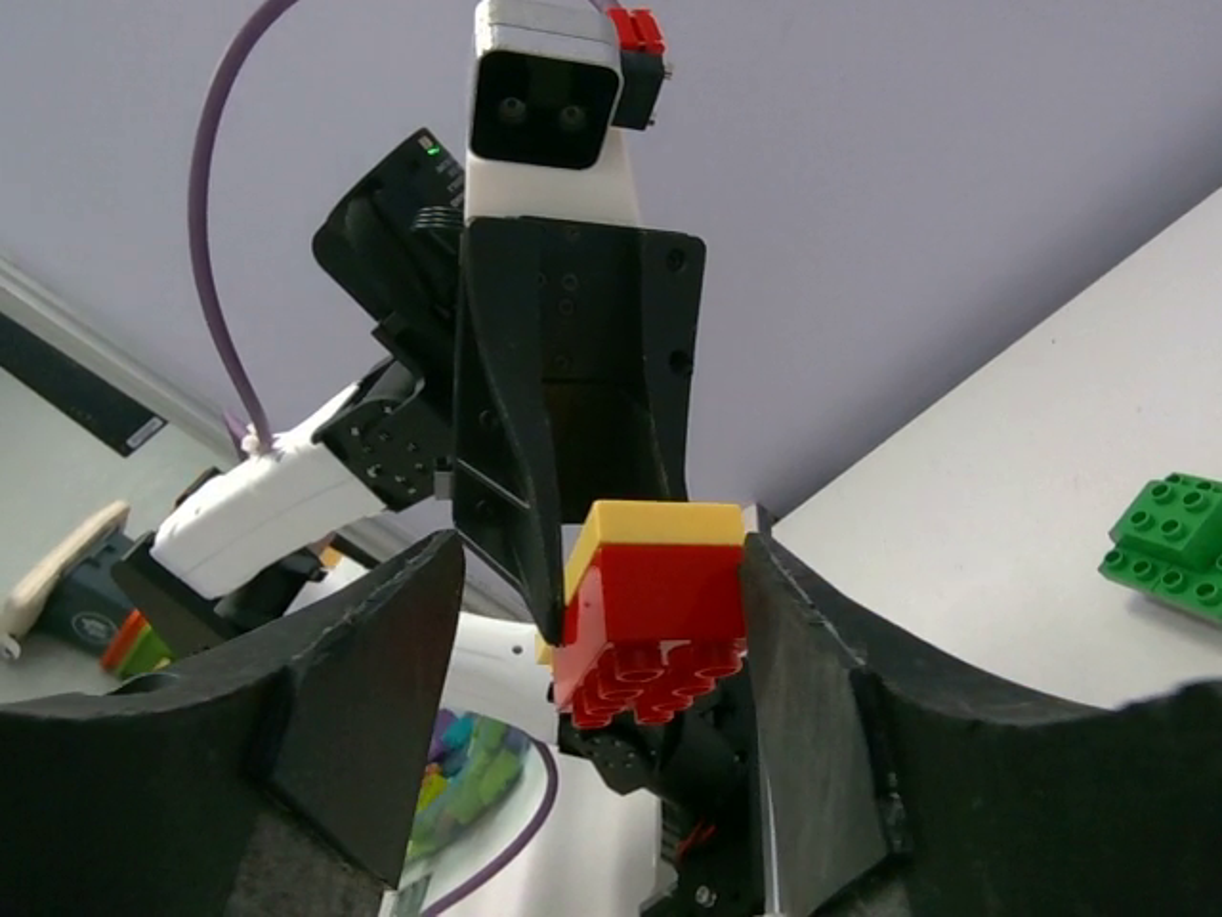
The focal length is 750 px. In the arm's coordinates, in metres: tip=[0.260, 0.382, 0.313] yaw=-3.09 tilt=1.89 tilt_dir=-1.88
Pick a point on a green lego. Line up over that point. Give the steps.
Green lego: at (1165, 554)
Spot straight below the gripper: (599, 548)
Offset right in the image ~ 0.098 m
Offset up in the image ~ 0.165 m
Image right, in the arm's axes = (cos(yaw), sin(yaw)) = (cos(-3.09), sin(-3.09)) = (-0.999, -0.052)
Image up, in the arm's axes = (-sin(yaw), cos(yaw)) = (0.052, -0.999)
Move = offset right * image right + offset up * image up = 0.098 * (-0.999, -0.052) + 0.165 * (0.052, -0.999) = (-0.089, -0.170) m
New position = tip + move = (0.260, 0.382) + (-0.089, -0.170) = (0.171, 0.212) m
Distance to move = sqrt((-0.089)**2 + (-0.170)**2) = 0.192 m
Lined up before moving (within 0.02 m)? 0.192 >= 0.02, so no
